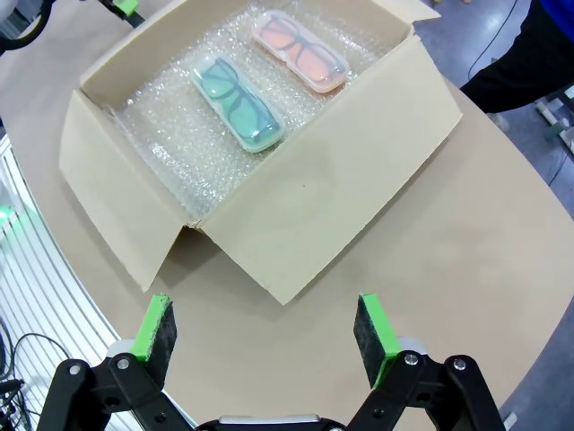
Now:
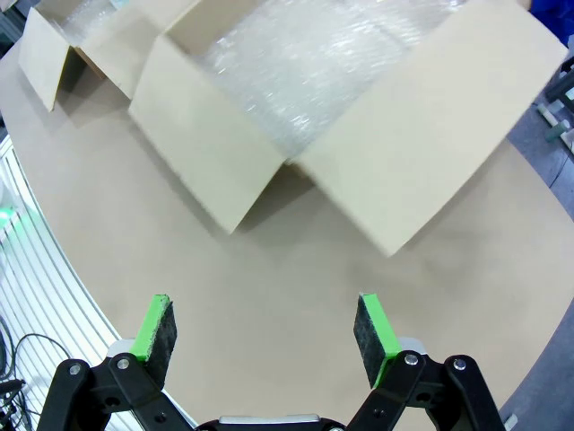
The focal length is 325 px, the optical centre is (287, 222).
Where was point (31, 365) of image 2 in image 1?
[30, 364]
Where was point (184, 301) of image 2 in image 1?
[183, 301]
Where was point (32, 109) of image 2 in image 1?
[30, 108]
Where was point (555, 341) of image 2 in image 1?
[555, 340]
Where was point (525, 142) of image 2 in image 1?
[524, 141]
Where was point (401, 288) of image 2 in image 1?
[400, 287]
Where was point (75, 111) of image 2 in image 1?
hidden
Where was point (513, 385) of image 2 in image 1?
[513, 384]
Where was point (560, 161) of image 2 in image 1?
[560, 159]
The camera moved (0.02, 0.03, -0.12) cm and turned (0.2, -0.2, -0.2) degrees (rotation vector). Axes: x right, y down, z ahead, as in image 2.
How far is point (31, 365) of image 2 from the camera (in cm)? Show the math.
In image 1: (30, 364)
Lens distortion: too large to triangulate
Estimated depth ~ 50.2 cm
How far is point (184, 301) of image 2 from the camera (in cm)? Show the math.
In image 1: (183, 301)
Lens distortion: too large to triangulate
Estimated depth ~ 38.1 cm
